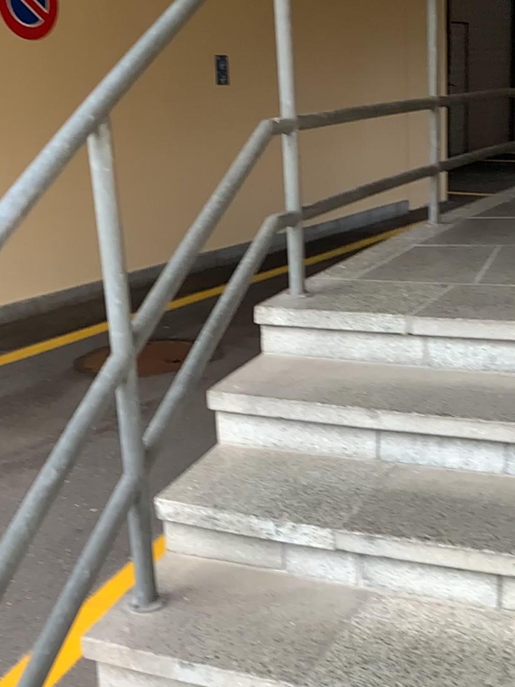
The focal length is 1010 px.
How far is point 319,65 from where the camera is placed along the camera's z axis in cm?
310

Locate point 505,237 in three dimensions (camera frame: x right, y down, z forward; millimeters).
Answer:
(913, -390, 3688)

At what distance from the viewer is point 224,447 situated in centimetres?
242

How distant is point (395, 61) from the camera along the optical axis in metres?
3.67

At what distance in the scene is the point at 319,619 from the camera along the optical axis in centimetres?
196

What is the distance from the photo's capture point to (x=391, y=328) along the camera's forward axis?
101 inches

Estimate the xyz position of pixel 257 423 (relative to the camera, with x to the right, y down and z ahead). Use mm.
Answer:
(0, 194, 2446)

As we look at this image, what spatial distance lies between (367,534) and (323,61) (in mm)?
1670

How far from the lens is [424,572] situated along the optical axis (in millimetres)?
2014

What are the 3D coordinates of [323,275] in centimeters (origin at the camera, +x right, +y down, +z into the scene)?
(20, -20, 296)

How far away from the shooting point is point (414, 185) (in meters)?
3.73

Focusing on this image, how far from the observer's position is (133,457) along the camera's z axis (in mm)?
1973

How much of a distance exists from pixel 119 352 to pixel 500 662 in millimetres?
920

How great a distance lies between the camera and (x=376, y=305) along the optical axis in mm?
2637

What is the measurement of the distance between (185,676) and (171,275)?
79 cm
